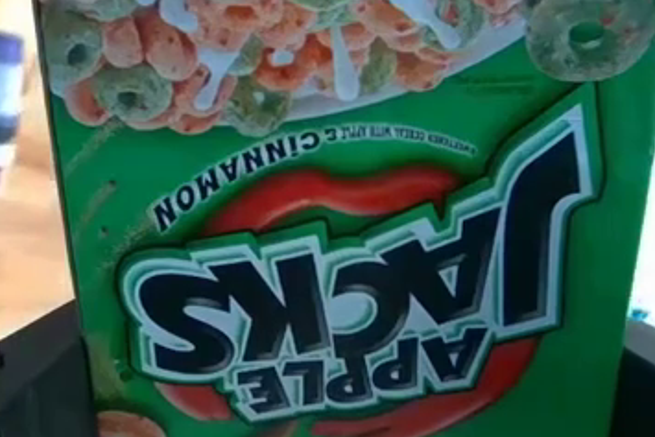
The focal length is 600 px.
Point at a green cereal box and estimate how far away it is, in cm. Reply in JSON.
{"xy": [355, 32], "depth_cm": 6.6}
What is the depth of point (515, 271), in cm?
7.1
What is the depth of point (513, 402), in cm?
7.4
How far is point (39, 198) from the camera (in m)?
0.53
